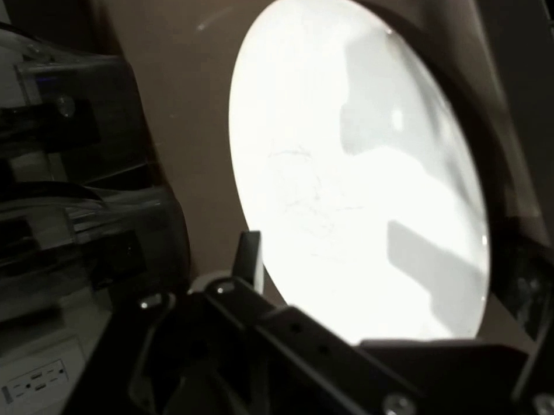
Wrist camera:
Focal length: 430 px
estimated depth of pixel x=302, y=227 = 10.5 in
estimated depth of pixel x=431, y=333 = 7.5 in
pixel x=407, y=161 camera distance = 6.8 in
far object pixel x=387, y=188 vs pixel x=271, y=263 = pixel x=271, y=263
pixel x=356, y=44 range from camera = 7.0 in
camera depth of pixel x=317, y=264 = 10.3 in
